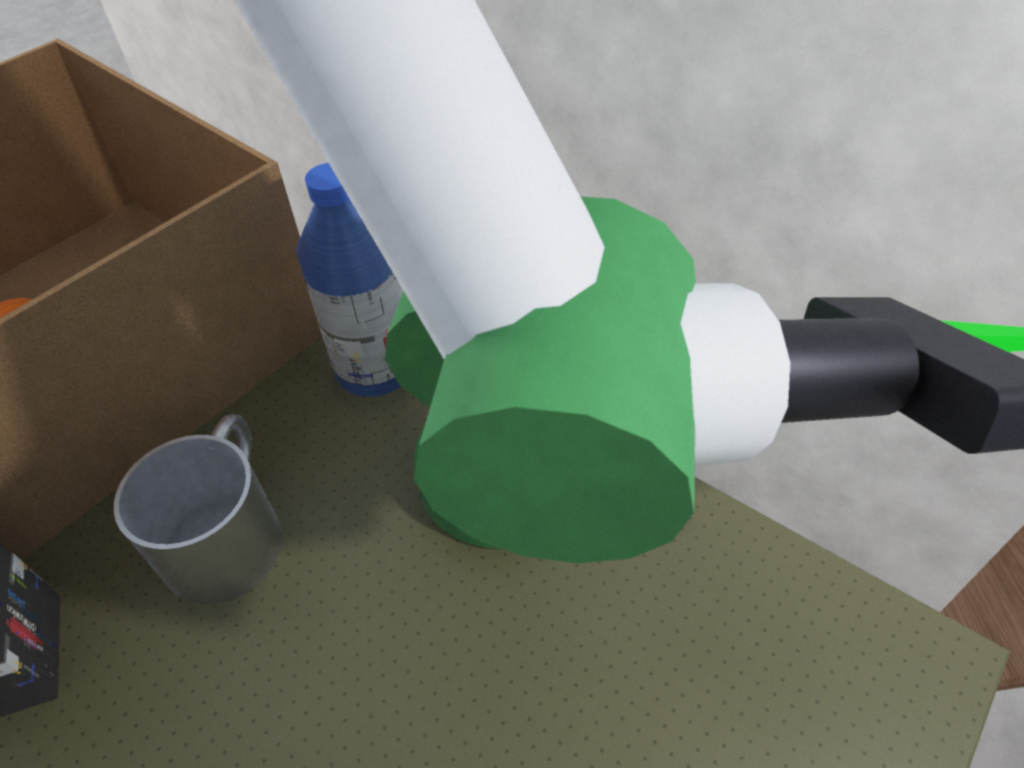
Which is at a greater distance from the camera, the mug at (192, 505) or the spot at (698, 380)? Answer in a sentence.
Comparing the mug at (192, 505) with the spot at (698, 380), the object at greater depth is the mug at (192, 505).
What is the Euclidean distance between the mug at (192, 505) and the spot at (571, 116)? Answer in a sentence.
The mug at (192, 505) and the spot at (571, 116) are 44.8 cm apart.
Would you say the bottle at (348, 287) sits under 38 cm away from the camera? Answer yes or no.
No.
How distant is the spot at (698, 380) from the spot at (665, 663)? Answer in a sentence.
In the real scene, the spot at (665, 663) and the spot at (698, 380) are separated by 28.0 cm, point to point.
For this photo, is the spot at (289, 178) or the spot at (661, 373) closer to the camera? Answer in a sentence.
Of the spot at (289, 178) and the spot at (661, 373), the lower depth value goes to the spot at (661, 373).
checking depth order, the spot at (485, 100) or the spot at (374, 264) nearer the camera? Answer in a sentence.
For the spot at (485, 100) versus the spot at (374, 264), closer to the camera is the spot at (485, 100).
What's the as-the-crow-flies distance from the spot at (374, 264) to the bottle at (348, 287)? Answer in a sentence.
Measured point to point, the spot at (374, 264) and the bottle at (348, 287) are 2.4 cm apart.
